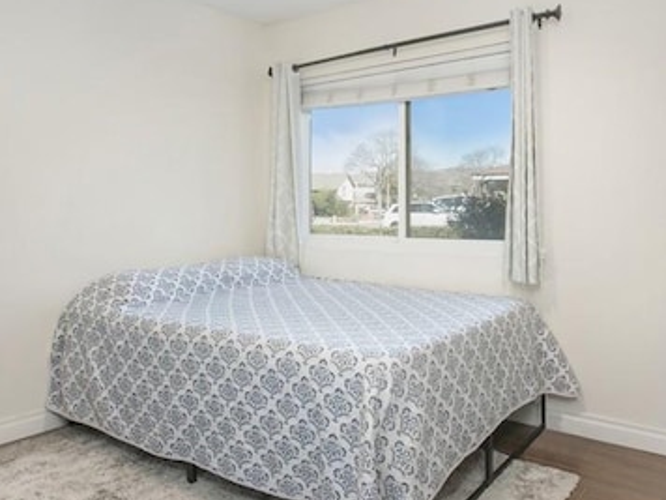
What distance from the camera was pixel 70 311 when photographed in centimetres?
312

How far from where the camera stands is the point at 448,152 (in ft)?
11.5

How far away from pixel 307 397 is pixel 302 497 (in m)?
0.35

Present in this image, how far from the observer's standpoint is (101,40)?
3279mm

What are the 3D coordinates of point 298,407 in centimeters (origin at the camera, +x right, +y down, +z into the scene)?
(-12, 54, 205)

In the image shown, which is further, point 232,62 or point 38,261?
point 232,62

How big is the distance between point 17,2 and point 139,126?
911mm

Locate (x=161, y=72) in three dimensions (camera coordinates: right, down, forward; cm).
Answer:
(-111, -117, 360)

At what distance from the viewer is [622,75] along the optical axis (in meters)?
2.69

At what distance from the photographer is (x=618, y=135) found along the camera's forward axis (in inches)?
108

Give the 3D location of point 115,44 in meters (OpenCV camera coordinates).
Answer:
(-1.32, -1.26, 3.34)

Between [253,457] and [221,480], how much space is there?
498 millimetres

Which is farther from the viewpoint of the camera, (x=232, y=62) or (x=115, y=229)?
(x=232, y=62)

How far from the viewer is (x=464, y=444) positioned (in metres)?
2.21

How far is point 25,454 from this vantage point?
2.92 m

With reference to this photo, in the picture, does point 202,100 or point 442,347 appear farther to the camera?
point 202,100

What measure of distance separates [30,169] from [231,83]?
154cm

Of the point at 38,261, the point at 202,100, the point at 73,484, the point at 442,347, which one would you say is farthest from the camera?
the point at 202,100

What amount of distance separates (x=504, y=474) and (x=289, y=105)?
269 centimetres

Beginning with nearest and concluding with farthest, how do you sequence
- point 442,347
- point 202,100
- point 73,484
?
point 442,347, point 73,484, point 202,100

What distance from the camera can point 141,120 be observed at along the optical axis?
11.5ft

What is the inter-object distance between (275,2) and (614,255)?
2665 mm

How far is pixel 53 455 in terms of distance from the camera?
2.90 metres
